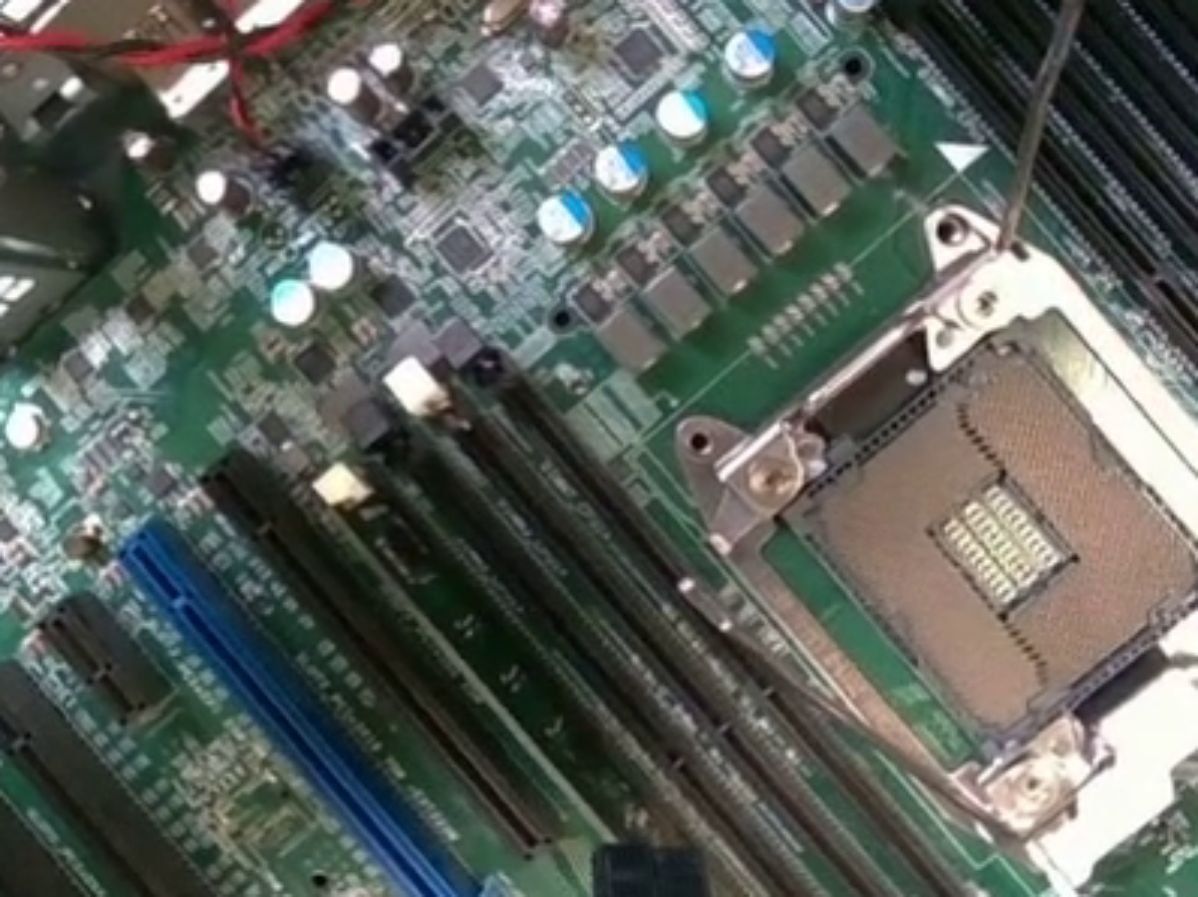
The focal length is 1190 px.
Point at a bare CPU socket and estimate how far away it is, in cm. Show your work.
Location: (994, 552)
Endpoints: (897, 417), (1108, 675)
Apparent span = √((1108 − 897)² + (675 − 417)²) = 333 px
True span ≈ 5.8 cm
Depth = focal length × true span / apparent span = 1190 × 5.8 / 333 = 20.7 cm
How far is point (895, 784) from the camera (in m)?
0.211
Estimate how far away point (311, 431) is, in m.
0.217
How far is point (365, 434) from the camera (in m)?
0.196
